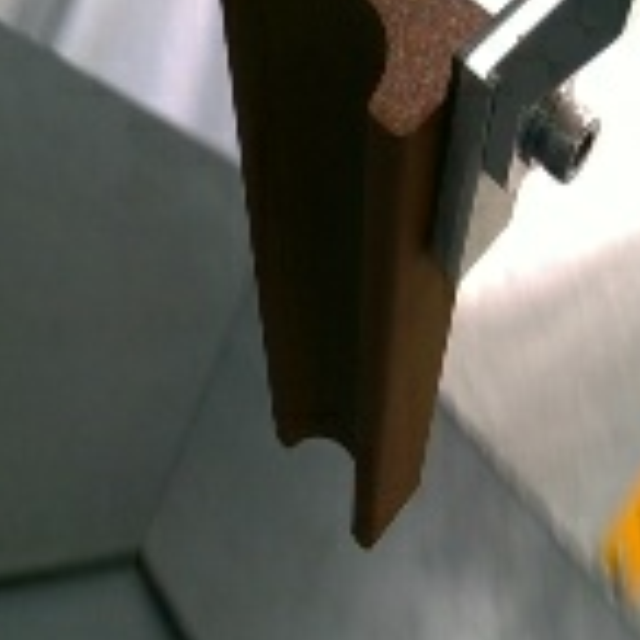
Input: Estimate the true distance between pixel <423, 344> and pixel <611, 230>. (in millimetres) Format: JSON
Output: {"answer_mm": 398}
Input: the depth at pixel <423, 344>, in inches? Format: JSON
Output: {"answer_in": 6.2}
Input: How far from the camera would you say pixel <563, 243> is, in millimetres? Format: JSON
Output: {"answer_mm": 514}
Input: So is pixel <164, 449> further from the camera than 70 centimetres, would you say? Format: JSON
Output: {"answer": false}
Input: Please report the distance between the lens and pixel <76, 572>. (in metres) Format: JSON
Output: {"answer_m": 0.373}
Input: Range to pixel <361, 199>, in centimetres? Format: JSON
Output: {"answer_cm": 16.3}
